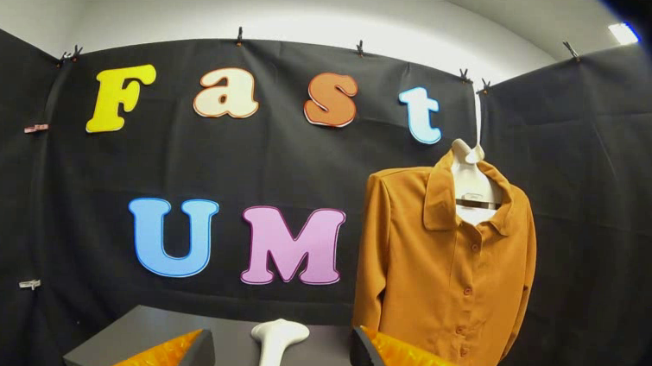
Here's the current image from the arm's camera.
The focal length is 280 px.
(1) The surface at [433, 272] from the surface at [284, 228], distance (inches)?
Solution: ~24.2 in
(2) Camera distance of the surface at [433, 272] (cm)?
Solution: ~46.7 cm
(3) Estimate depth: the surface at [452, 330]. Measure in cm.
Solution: ~44.8 cm
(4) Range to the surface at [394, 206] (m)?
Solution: ~0.493 m
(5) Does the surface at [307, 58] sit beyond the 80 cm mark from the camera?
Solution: yes
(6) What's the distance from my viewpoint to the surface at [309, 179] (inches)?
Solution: ~40.0 in
